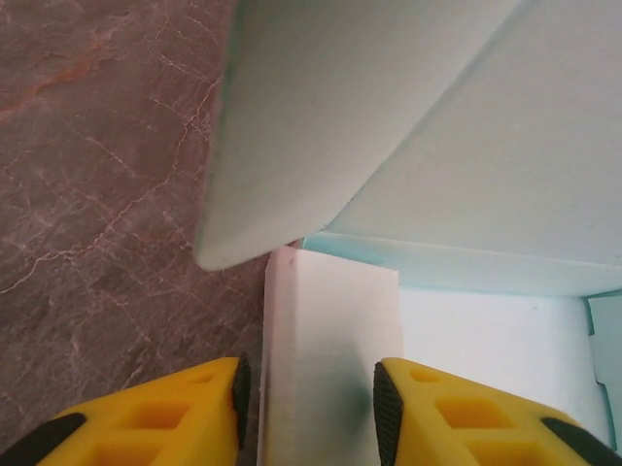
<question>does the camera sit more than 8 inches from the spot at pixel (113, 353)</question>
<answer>Nope.</answer>
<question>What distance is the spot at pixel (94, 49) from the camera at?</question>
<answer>0.145 metres.</answer>
